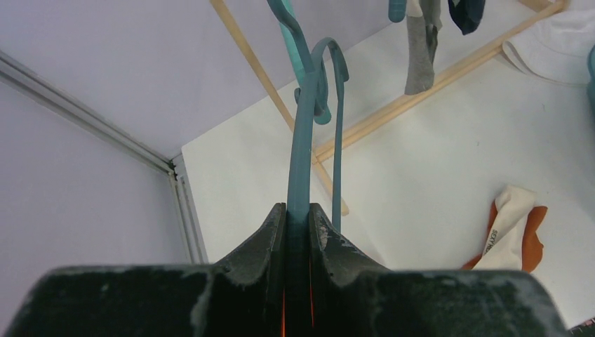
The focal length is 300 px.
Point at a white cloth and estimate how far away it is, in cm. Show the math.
Position in the image: (546, 50)
Endpoints: (549, 17), (549, 81)
Size in pixels = 81 - 17 = 64 px
True size ≈ 12.4 cm
Distance from the camera = focal length × true size / size in pixels = 300 × 12.4 / 64 = 58.1 cm
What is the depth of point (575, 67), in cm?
56.7
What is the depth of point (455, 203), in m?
0.547
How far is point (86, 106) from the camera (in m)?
0.620
